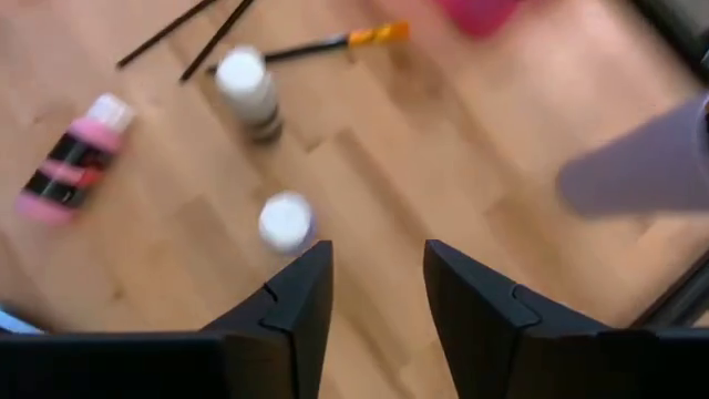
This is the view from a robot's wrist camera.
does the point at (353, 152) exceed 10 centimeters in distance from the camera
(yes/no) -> yes
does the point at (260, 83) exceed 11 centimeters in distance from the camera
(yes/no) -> yes
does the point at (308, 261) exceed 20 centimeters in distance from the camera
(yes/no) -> no
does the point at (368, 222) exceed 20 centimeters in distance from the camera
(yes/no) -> yes
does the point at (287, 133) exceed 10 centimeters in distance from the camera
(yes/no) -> yes
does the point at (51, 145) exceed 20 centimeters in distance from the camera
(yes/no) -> yes
